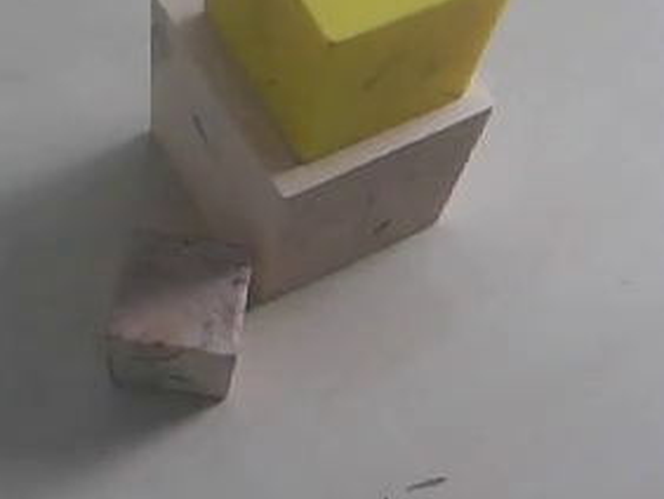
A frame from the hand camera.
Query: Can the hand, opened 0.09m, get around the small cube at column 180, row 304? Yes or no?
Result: Yes.
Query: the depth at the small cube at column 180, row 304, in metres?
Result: 0.358m.
